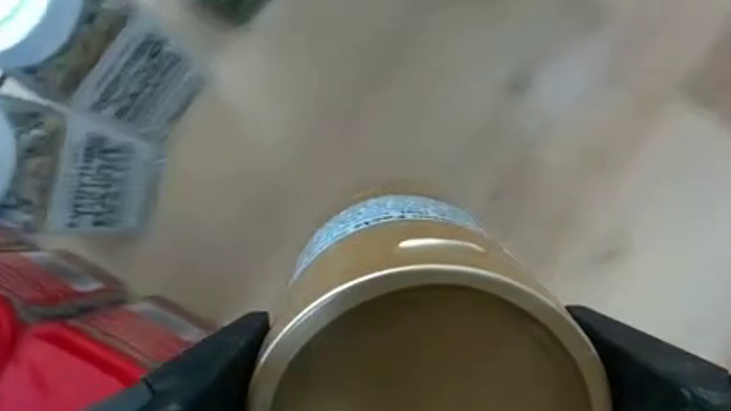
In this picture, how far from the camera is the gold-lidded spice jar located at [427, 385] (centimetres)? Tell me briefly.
Estimated at 8.3 cm.
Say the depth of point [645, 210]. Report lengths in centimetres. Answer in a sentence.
Its depth is about 27.8 cm.
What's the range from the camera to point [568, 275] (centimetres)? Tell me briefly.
About 27.9 cm from the camera.
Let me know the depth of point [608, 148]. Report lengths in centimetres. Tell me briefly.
Close to 28.1 cm.
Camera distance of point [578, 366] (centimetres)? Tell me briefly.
7.8 cm or so.
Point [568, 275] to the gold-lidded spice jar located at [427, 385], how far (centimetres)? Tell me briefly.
Roughly 21.9 cm.
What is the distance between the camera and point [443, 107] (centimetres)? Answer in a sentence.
The depth is 24.4 cm.
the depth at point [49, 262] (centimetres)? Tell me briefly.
22.2 cm from the camera.
